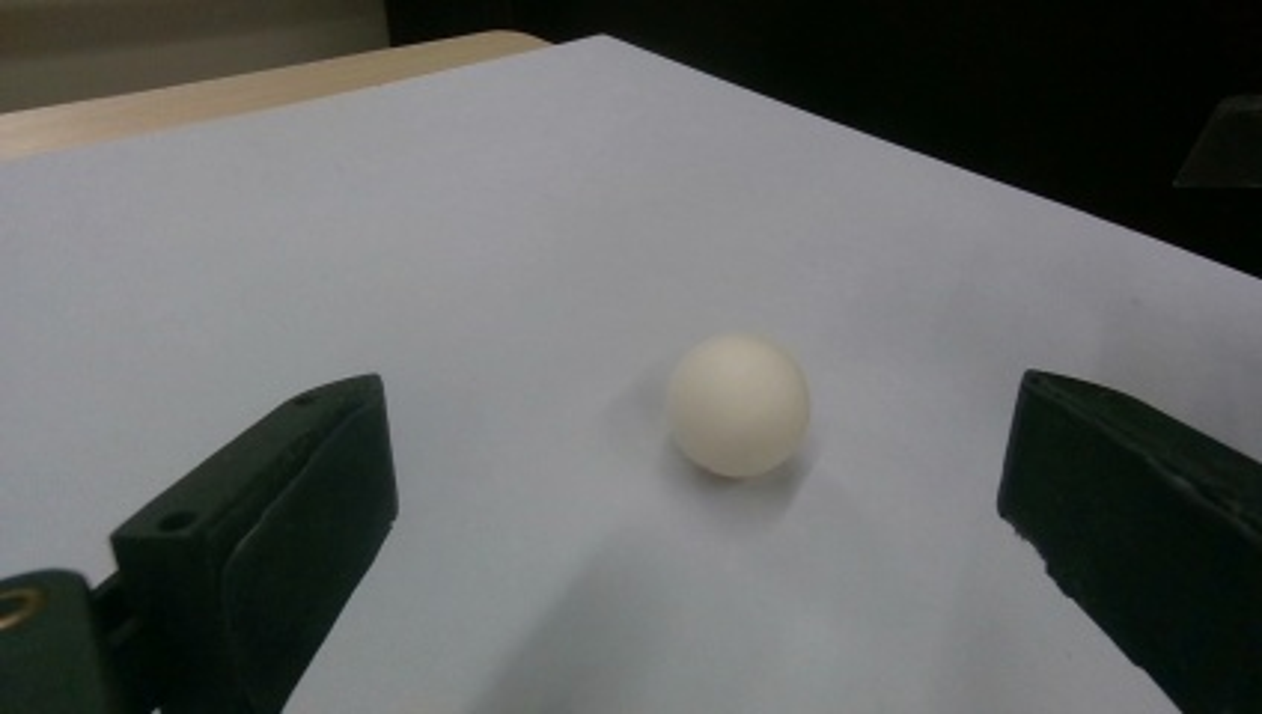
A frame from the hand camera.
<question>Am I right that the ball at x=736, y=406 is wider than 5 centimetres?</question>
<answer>Nope</answer>
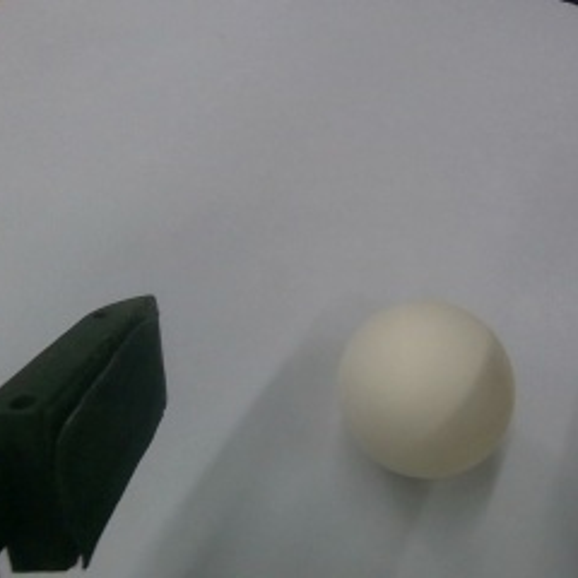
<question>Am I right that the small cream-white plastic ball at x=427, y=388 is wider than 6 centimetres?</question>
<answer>Nope</answer>
